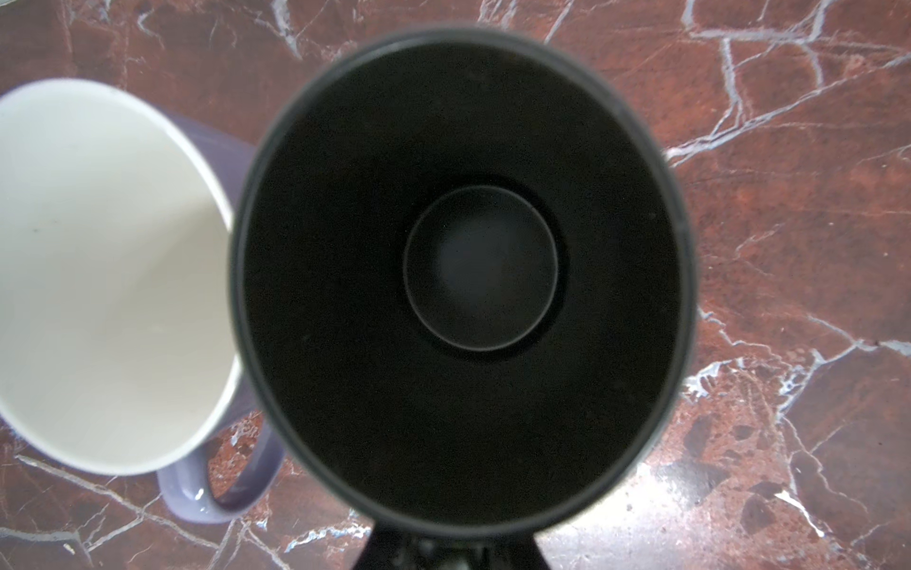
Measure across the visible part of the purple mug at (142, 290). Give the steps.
Physical size ≈ 8.2 cm
Edges: (142, 101), (142, 473)
Apparent size = 473 − 101 = 372 px
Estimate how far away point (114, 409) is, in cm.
9.0
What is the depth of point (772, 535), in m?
0.147
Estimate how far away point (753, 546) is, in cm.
14.9
